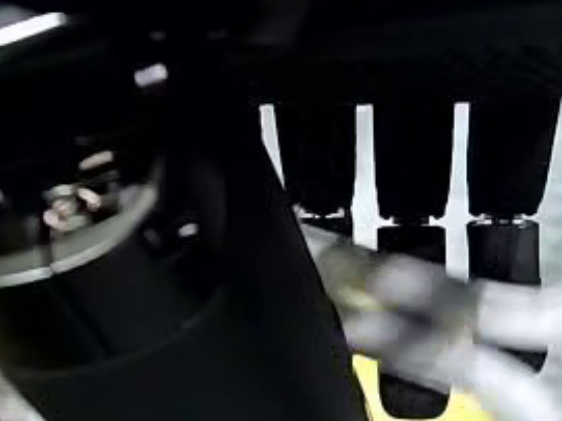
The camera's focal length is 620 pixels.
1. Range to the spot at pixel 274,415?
2.7 inches.
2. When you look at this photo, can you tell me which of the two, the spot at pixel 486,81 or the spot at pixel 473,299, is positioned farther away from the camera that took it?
The spot at pixel 473,299.
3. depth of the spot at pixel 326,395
2.8 inches.
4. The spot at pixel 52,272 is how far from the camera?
2.1 inches.
